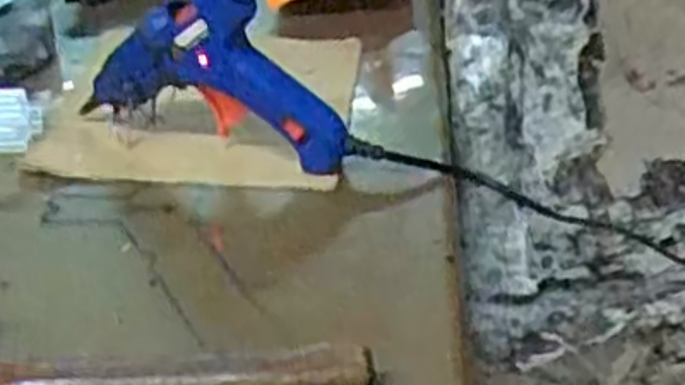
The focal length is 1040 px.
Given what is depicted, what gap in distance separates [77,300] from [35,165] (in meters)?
0.12

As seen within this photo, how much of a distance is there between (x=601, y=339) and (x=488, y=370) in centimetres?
7.0

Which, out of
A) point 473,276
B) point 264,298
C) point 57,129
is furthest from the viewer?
point 473,276

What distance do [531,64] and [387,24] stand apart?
6.03 inches

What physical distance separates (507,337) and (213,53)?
255 millimetres

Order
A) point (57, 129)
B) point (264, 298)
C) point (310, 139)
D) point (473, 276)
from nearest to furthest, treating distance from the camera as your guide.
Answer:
1. point (264, 298)
2. point (310, 139)
3. point (57, 129)
4. point (473, 276)

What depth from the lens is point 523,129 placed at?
23.38 inches

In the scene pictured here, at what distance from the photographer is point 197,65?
19.66 inches

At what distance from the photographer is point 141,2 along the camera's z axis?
703 mm

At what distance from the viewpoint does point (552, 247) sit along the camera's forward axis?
586mm

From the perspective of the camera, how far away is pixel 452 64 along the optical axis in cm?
62.0

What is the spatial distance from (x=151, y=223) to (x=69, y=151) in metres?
0.09

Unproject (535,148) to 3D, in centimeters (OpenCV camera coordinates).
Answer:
(10.5, -2.4, 57.8)

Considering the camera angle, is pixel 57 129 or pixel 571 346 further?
pixel 571 346

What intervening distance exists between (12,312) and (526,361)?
32.8 centimetres

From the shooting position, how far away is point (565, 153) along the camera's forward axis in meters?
0.55

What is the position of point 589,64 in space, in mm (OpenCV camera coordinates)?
(121, -63, 521)

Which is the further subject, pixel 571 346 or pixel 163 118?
pixel 571 346

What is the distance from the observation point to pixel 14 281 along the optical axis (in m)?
0.45

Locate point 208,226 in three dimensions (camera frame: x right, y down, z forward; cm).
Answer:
(-6.2, 1.6, 47.4)

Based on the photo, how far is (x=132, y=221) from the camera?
0.48 m

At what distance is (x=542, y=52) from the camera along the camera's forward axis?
21.48 inches

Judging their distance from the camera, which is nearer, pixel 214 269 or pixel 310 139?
pixel 214 269
